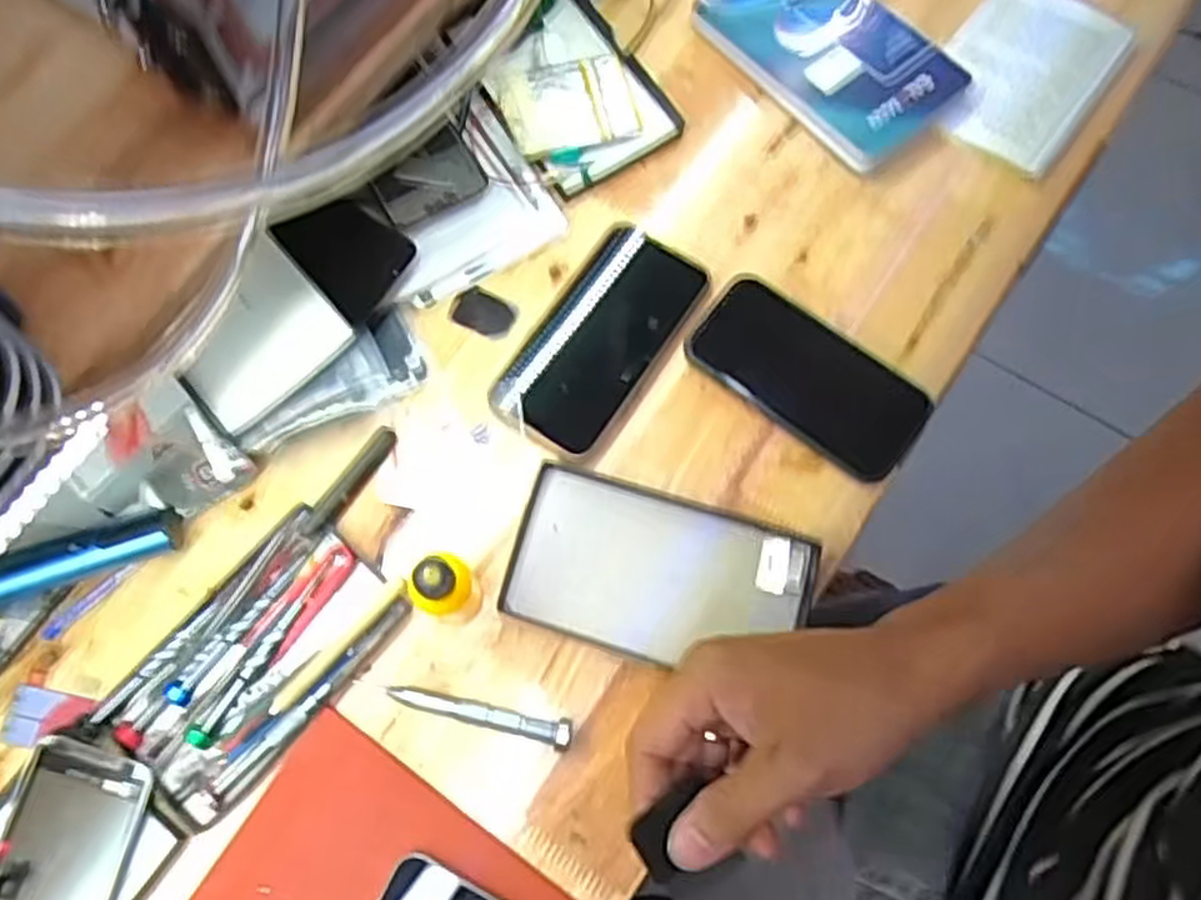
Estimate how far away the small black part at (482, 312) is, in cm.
60.6
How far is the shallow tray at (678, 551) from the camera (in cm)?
53.5
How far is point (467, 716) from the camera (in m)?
0.508
